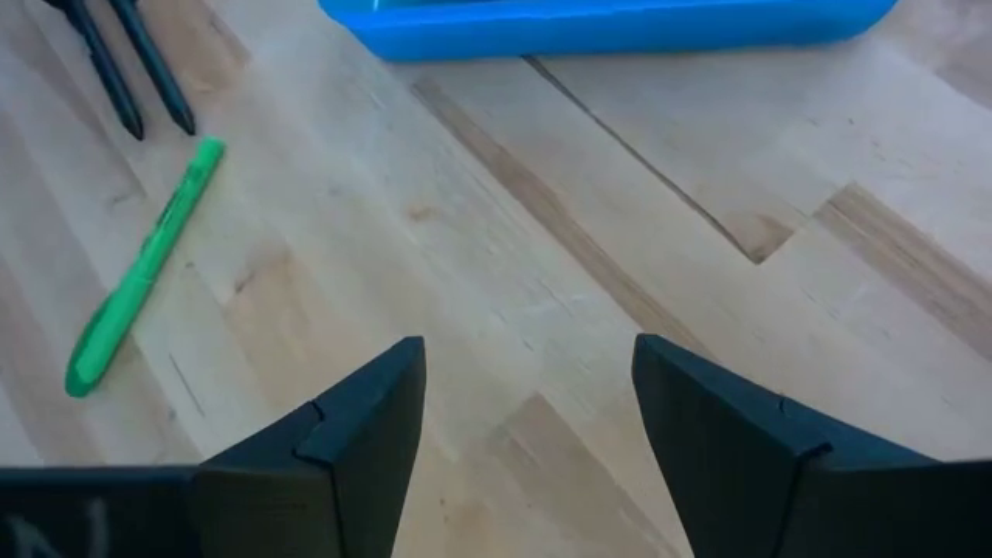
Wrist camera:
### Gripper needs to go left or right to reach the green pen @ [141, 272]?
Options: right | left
left

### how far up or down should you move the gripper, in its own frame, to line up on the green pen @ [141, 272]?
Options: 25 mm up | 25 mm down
25 mm down

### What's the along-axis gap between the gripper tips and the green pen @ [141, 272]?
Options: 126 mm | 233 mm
126 mm

